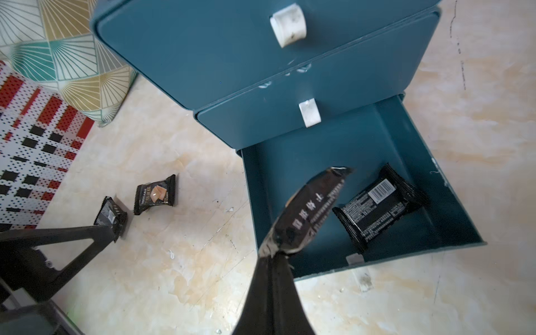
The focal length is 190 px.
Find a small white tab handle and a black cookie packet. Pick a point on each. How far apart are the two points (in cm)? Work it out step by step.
Small white tab handle: pixel (287, 20), depth ≈ 9.2 cm
Black cookie packet: pixel (155, 193), depth ≈ 32.9 cm
Gap across the image ≈ 23.8 cm
Depth gap = 32.9 - 9.2 = 23.7 cm
Straight-line distance = √(gap across the image² + depth gap²) = √(23.8² + 23.7²) = 33.6 cm
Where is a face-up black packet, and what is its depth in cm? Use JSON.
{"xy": [112, 215], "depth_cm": 33.9}
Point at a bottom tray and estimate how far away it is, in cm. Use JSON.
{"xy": [373, 136], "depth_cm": 25.0}
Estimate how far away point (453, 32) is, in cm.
26.3
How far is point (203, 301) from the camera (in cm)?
25.9
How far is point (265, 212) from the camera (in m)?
0.248
